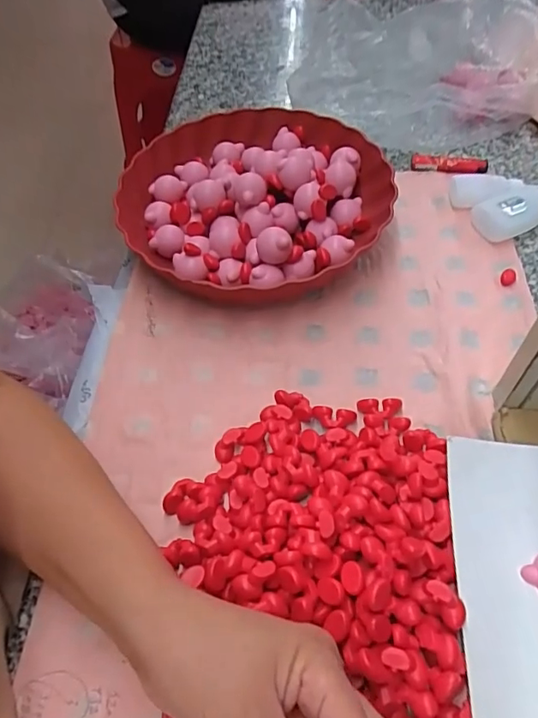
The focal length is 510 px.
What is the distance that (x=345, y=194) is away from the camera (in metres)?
0.46

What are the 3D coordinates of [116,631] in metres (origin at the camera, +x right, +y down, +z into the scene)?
(-0.070, 0.125, 0.232)

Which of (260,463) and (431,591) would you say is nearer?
(431,591)

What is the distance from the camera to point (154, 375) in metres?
0.40

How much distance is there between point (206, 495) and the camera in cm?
32.7

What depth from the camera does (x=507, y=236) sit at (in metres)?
0.46

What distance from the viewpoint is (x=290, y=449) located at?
33.0cm

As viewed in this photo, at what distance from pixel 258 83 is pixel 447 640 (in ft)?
2.12

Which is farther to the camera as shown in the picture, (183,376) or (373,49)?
(373,49)

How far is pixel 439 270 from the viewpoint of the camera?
45.1cm

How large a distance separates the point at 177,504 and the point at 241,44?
2.180ft

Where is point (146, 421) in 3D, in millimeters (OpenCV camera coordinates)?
(-92, 47, 381)

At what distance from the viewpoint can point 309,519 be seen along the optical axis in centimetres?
30.4

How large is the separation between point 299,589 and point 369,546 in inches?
1.83

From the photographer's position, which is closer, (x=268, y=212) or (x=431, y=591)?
(x=431, y=591)

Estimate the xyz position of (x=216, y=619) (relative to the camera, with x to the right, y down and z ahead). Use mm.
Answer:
(-23, 114, 221)

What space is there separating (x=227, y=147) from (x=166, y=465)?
1.094ft

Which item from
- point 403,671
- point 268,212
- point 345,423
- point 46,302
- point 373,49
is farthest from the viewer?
point 46,302

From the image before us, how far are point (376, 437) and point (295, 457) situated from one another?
0.203 ft

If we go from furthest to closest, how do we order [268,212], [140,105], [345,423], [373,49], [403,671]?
[140,105]
[373,49]
[268,212]
[345,423]
[403,671]

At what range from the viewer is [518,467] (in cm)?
32.8

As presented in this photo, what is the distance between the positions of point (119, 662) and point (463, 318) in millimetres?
346

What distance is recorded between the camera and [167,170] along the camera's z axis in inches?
19.51
